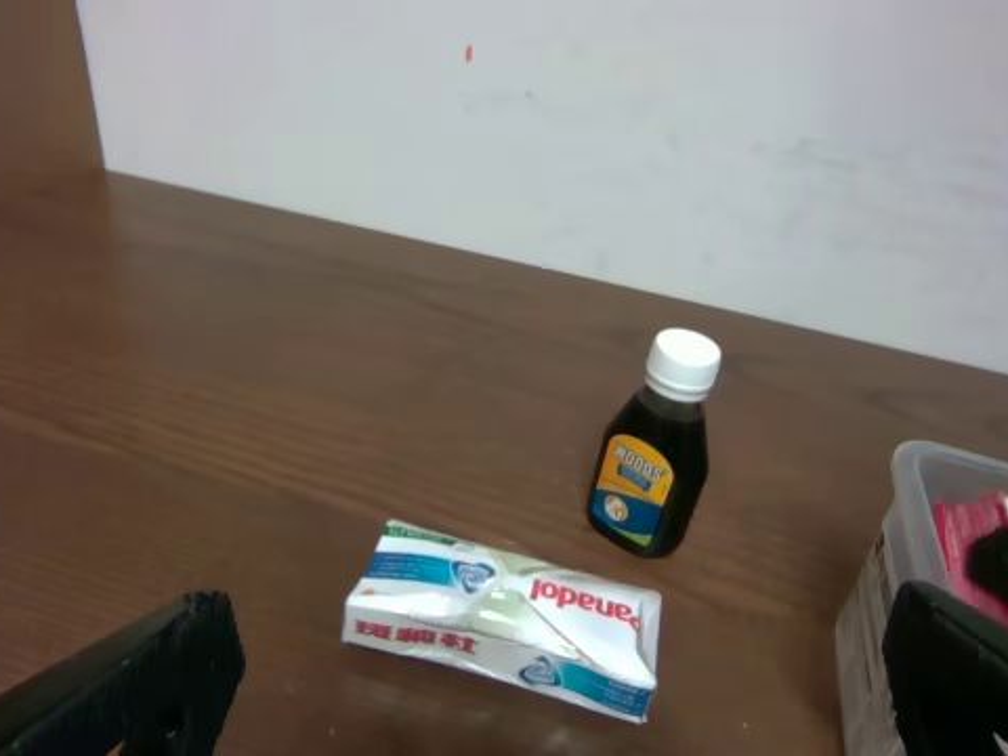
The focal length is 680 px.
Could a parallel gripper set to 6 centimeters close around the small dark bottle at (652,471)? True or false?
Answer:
true
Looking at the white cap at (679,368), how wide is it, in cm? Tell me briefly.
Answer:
That'd be about 3.0 centimeters.
